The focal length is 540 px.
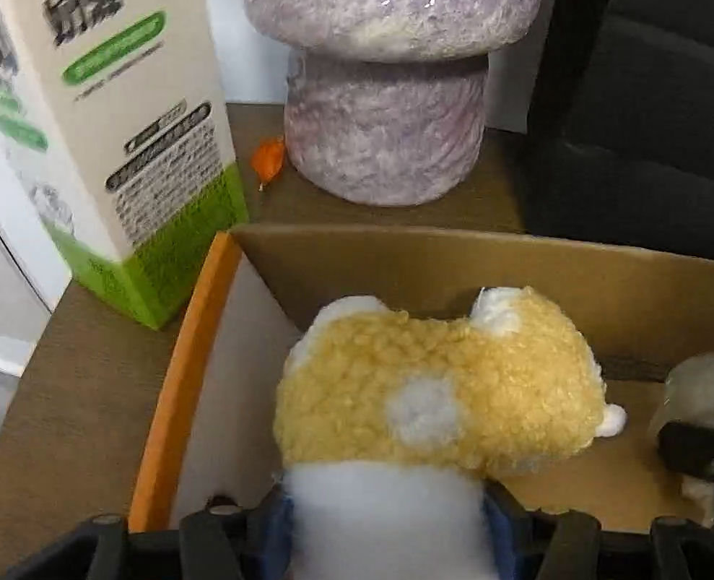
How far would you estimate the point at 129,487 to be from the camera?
7.34 inches

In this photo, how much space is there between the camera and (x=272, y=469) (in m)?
0.174

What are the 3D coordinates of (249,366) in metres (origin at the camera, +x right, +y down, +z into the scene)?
(-0.035, 0.024, 0.170)

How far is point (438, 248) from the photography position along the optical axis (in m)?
0.172

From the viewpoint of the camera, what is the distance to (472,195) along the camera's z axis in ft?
0.917

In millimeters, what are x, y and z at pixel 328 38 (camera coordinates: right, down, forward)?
(-12, -94, 187)

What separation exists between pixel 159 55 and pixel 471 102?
145 mm

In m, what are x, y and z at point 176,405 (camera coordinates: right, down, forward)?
(-0.048, 0.029, 0.134)

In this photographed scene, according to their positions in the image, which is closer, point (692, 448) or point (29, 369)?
point (692, 448)

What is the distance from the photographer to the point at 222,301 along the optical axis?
0.160m

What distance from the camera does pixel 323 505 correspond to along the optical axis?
117 millimetres

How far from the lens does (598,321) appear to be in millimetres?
190

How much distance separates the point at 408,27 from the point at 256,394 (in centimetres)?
13.8

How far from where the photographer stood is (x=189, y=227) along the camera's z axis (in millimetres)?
217

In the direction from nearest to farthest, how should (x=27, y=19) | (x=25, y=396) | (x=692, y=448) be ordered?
(x=27, y=19)
(x=692, y=448)
(x=25, y=396)

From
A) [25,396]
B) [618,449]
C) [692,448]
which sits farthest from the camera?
[25,396]

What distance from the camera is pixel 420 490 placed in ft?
0.377

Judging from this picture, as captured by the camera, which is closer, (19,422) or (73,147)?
(73,147)

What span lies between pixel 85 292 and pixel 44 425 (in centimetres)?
7.1

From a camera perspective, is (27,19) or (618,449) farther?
(618,449)

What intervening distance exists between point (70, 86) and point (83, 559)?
129 millimetres
